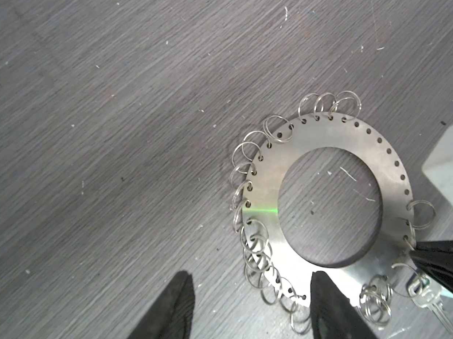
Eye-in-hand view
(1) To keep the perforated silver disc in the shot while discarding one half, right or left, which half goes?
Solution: left
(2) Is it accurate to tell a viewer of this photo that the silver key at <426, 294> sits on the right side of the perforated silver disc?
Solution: yes
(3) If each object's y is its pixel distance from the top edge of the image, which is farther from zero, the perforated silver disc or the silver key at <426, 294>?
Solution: the silver key
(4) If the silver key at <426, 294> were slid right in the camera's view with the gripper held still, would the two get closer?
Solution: no
